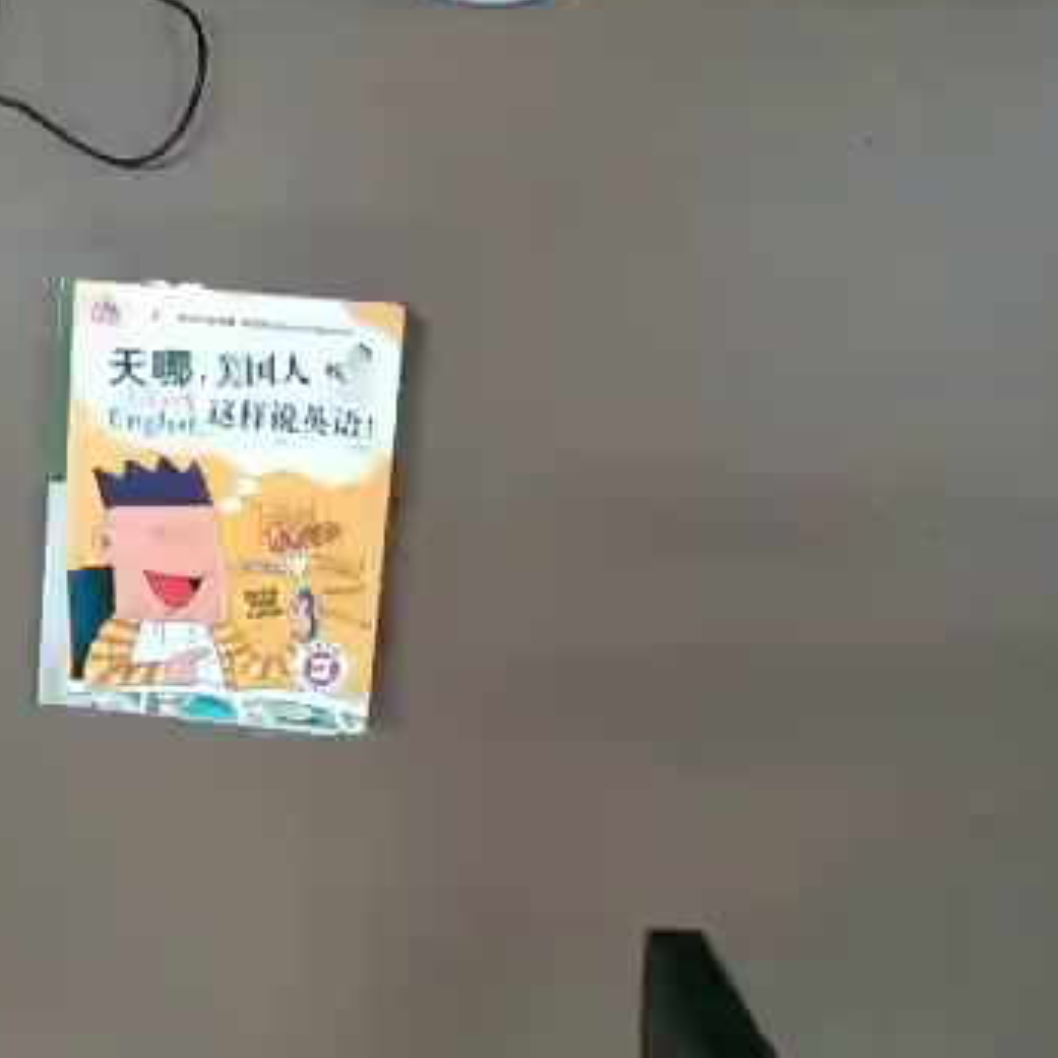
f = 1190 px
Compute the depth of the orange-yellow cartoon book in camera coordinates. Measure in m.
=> approximately 0.648m
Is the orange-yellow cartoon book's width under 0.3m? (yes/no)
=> yes
